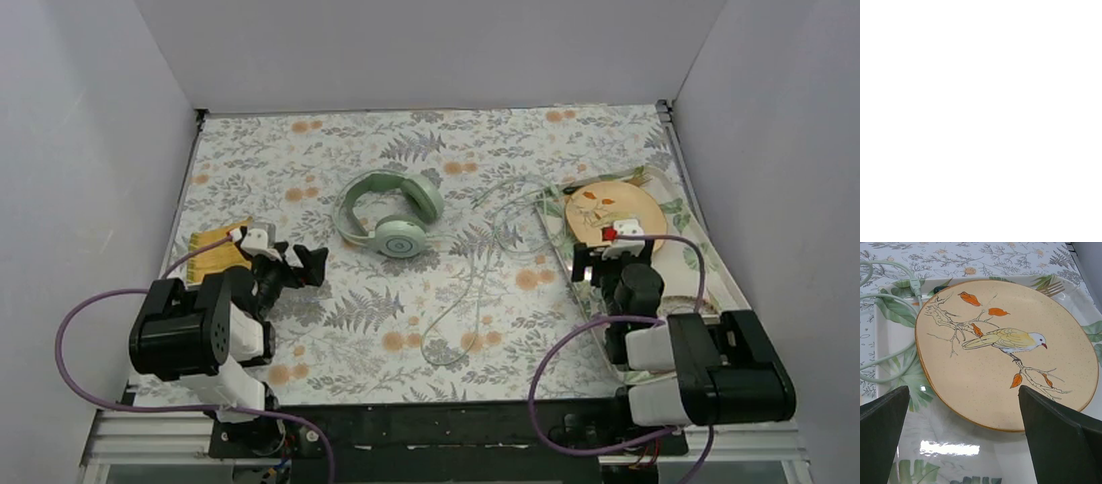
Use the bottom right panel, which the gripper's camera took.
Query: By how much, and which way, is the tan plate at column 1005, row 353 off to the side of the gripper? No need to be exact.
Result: Maybe 48mm right.
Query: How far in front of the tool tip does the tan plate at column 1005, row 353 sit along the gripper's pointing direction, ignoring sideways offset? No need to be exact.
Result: That'd be 76mm.
